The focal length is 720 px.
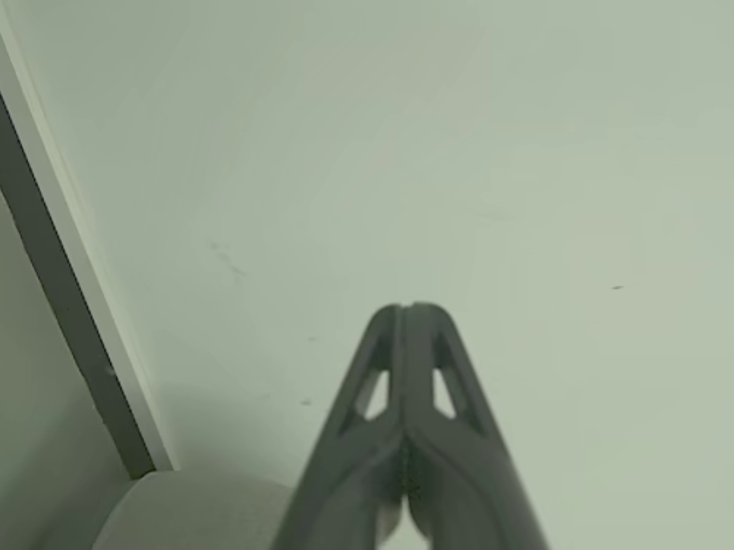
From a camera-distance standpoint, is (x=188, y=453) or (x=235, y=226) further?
(x=188, y=453)

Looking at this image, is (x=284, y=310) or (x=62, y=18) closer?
(x=62, y=18)

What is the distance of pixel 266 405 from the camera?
0.806m

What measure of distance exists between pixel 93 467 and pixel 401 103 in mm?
565

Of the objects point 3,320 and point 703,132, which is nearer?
point 703,132

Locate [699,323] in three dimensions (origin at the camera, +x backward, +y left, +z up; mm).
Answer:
(-695, -336, -49)

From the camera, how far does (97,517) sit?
0.821m

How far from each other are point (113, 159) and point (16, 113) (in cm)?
9.3

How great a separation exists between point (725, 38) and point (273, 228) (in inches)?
16.87

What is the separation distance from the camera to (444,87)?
0.612 meters

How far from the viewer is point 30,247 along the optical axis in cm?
72.4

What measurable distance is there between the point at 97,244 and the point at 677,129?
0.560 m

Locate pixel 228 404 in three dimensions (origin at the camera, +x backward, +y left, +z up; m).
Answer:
(-0.809, 0.155, -0.148)

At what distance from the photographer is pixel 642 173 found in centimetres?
62.9

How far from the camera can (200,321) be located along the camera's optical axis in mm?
757

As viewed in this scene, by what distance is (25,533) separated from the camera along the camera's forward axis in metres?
0.739

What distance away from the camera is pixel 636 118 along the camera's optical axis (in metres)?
0.606

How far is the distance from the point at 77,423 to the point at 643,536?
0.695 meters

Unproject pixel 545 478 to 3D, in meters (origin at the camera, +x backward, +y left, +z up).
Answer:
(-0.816, -0.212, -0.241)

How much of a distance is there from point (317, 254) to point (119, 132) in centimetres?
21.4

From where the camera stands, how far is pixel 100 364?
78.7 centimetres
